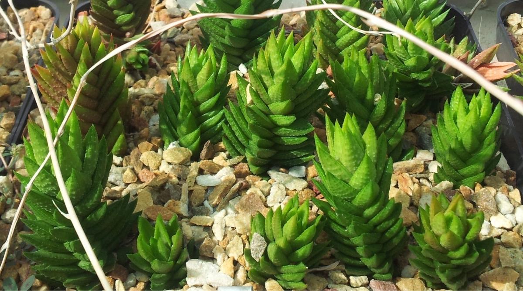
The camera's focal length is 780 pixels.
how far is it the green succulent rosette seen at x=358, y=199 to the flat white rock seen at x=206, y=274 -> Roughly 7.6 cm.
how far is it the brown dried leaf seen at x=484, y=56 to the gray stone seen at x=288, y=180 -> Roughly 12.4 cm.
Teleop here, how wide is the flat white rock seen at x=206, y=274 so I can set the jaws? -> About 1.0 cm, judging by the image.
